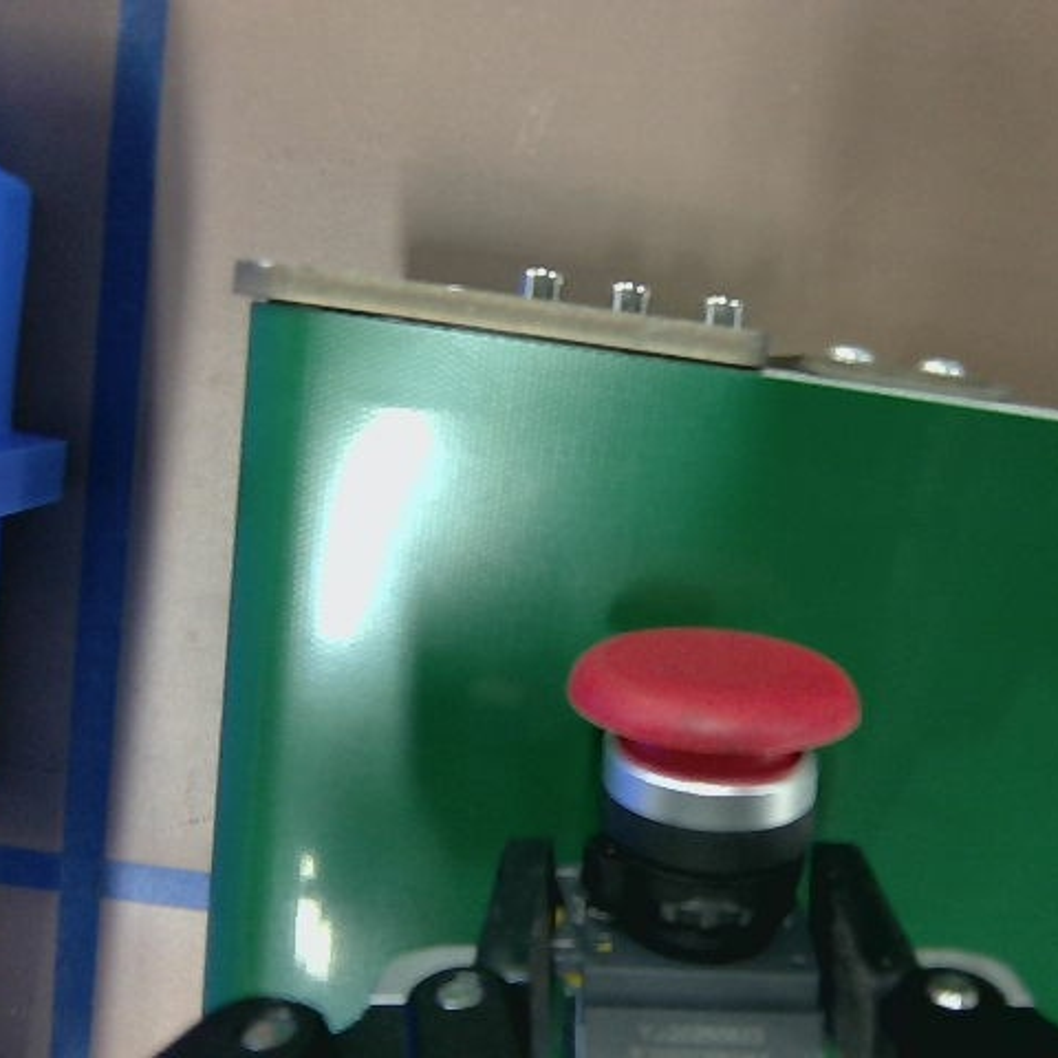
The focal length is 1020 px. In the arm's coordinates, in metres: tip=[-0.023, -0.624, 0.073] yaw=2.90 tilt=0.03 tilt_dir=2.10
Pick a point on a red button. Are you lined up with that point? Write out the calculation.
Red button: pixel (706, 704)
Where the gripper would land: (695, 899)
Gap right in the image ≈ 0.000 m
Gap up in the image ≈ 0.037 m
Image right, in the arm's axes = (cos(yaw), sin(yaw)) = (cos(2.90), sin(2.90)) = (-0.971, 0.239)
Image up, in the arm's axes = (-sin(yaw), cos(yaw)) = (-0.239, -0.971)
Move = gap right × image right + gap up × image up = 0.000 × (-0.971, 0.239) + 0.037 × (-0.239, -0.971) = (-0.009, -0.036) m
Goal = tip + move = (-0.023, -0.624) + (-0.009, -0.036) = (-0.032, -0.660) m
Distance to move = √((-0.009)² + (-0.036)²) = 0.037 m
Lined up (within 0.02 m)? 0.037 ≥ 0.02, so no
